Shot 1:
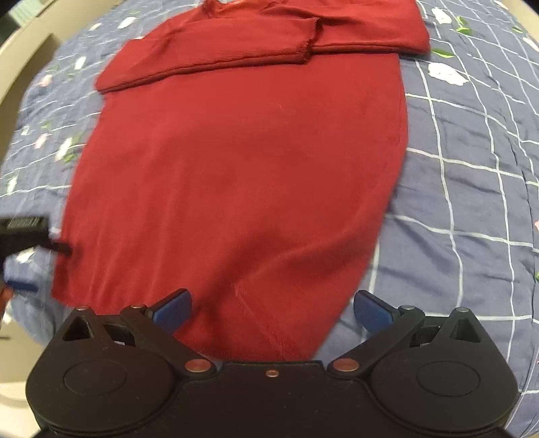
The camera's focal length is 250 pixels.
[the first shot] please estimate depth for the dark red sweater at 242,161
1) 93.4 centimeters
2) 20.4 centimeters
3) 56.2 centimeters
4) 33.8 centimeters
2) 20.4 centimeters
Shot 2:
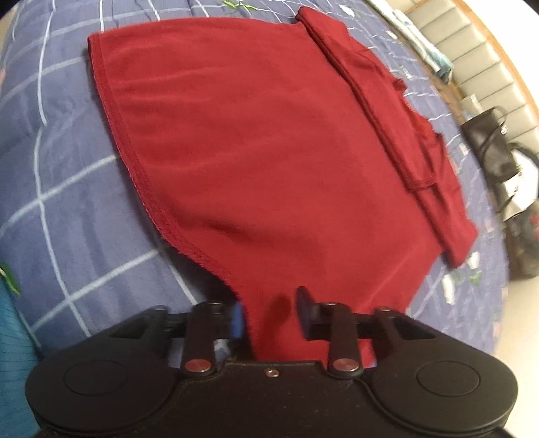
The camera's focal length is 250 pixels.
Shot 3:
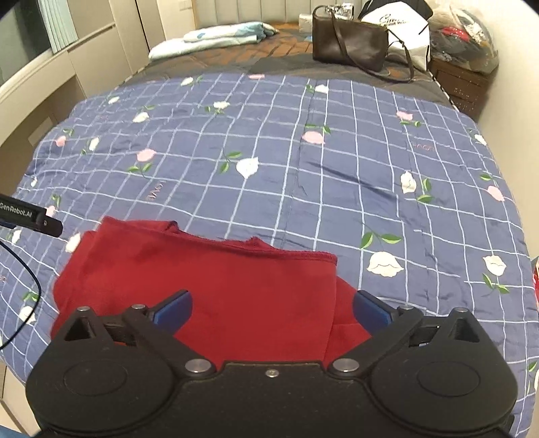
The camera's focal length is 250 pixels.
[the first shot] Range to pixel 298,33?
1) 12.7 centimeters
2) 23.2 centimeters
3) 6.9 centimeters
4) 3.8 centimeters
2) 23.2 centimeters
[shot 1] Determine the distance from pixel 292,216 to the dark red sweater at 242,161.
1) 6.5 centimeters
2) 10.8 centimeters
1) 6.5 centimeters
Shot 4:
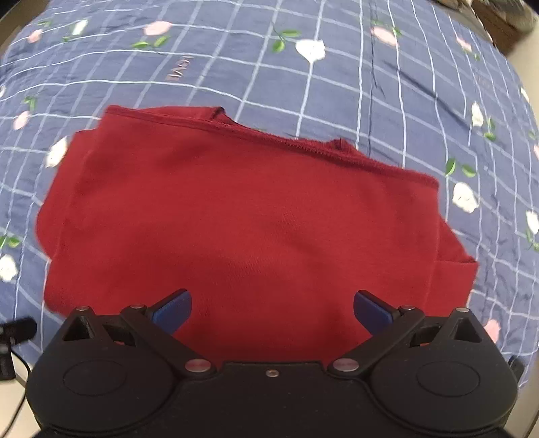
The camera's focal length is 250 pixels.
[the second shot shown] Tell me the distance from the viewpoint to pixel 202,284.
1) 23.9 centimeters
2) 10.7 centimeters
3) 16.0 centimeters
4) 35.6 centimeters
3) 16.0 centimeters
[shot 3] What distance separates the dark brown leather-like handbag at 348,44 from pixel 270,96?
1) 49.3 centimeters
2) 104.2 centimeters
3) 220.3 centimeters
1) 49.3 centimeters
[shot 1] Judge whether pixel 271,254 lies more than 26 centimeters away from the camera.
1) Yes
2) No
2) No
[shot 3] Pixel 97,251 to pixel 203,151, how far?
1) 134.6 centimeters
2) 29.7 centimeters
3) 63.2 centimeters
2) 29.7 centimeters
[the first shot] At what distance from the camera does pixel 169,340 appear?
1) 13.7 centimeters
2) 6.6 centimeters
2) 6.6 centimeters
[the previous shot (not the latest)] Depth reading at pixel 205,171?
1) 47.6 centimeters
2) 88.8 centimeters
1) 47.6 centimeters
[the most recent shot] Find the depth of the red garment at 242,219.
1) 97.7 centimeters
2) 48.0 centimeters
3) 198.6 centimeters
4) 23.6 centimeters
4) 23.6 centimeters
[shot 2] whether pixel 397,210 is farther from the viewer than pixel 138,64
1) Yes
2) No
1) Yes
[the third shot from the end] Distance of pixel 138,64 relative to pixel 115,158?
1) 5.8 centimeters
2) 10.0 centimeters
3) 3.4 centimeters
2) 10.0 centimeters
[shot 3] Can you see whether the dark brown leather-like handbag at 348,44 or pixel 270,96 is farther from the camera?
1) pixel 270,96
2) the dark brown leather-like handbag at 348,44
2) the dark brown leather-like handbag at 348,44
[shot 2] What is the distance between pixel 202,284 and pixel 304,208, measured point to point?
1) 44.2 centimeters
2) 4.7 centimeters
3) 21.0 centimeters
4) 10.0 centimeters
4) 10.0 centimeters
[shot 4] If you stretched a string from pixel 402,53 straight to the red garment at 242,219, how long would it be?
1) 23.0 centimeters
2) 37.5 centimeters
2) 37.5 centimeters
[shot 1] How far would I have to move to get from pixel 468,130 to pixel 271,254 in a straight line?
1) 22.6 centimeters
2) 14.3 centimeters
1) 22.6 centimeters
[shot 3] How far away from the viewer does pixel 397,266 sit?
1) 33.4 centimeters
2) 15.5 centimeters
1) 33.4 centimeters
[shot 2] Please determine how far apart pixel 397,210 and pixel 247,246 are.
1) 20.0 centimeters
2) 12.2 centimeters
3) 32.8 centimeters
1) 20.0 centimeters
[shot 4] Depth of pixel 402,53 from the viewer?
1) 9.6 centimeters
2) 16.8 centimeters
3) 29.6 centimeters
3) 29.6 centimeters
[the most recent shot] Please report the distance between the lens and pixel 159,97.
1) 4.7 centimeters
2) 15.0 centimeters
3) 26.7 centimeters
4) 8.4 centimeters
3) 26.7 centimeters
